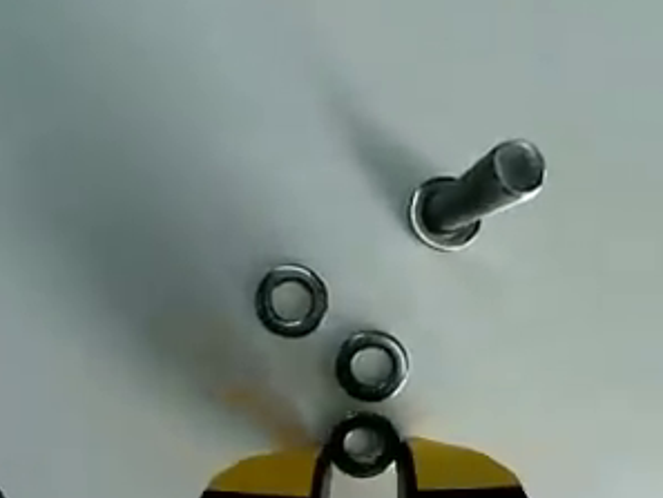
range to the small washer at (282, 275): 12.5 cm.
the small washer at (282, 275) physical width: 1.9 cm.
